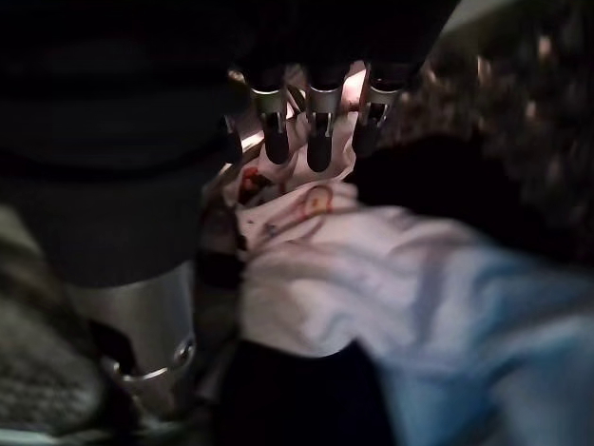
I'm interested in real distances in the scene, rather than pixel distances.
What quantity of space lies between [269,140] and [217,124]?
10.8 cm

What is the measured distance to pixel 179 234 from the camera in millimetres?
80

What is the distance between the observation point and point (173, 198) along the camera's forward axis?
70mm

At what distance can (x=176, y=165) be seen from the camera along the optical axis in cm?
6.0

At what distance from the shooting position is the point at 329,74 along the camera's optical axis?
12.7 cm

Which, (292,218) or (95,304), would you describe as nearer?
(95,304)

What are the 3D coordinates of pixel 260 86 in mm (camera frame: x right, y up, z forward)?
(-17, 63, 140)

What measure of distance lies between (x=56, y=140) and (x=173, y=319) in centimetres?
6.9

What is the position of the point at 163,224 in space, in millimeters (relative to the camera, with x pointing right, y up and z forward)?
(-34, 0, 74)

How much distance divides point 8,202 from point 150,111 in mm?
37

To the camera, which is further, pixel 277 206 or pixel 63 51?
pixel 277 206

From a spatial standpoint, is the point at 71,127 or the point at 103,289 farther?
the point at 103,289

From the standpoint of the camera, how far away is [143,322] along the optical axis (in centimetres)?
9.2

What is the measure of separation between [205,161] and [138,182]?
0.056 ft

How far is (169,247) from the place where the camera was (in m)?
0.080

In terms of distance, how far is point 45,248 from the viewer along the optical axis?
0.227 feet

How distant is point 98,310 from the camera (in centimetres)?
8.7

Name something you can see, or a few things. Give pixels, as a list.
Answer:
- white garment (324,270)
